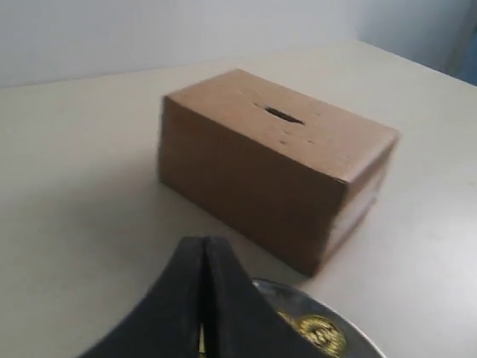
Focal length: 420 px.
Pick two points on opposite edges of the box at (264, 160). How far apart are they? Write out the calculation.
Actual size: about 16.6 cm
Edge pixels: (237, 230), (292, 90)
Size in the image = sqrt((292 - 237)^2 + (230 - 90)^2) = 150 px
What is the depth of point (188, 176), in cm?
43.4
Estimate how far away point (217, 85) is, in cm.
45.4
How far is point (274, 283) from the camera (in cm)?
34.8
